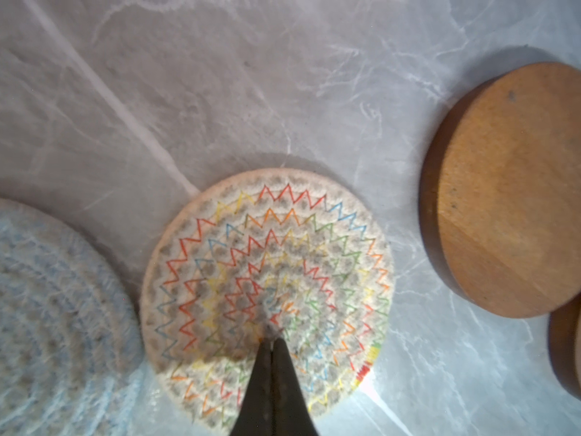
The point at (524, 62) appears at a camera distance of 12 centimetres.
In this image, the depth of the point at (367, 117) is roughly 11 centimetres.
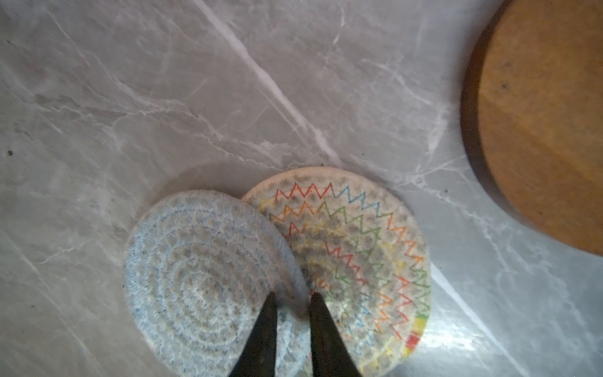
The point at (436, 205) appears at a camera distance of 9 centimetres.
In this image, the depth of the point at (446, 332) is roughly 10 centimetres.
